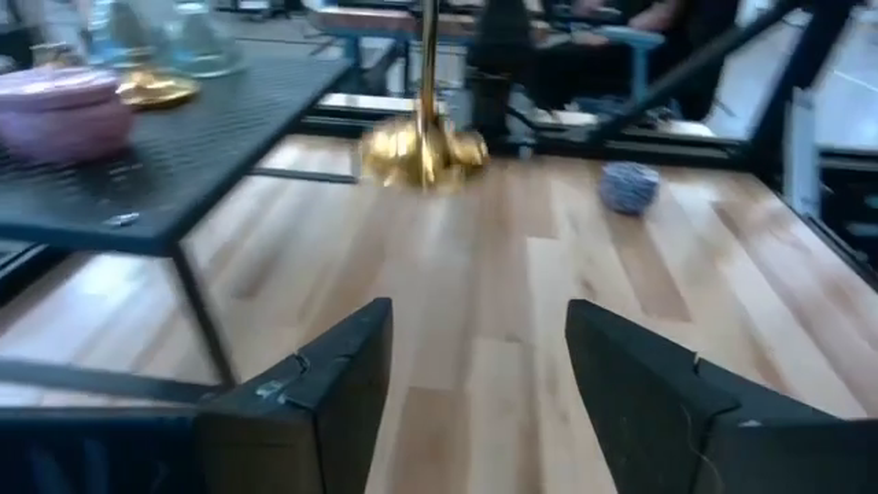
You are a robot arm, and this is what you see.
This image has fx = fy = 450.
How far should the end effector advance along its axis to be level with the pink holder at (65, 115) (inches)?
5 in
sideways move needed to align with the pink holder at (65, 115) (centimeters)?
left by 20 cm
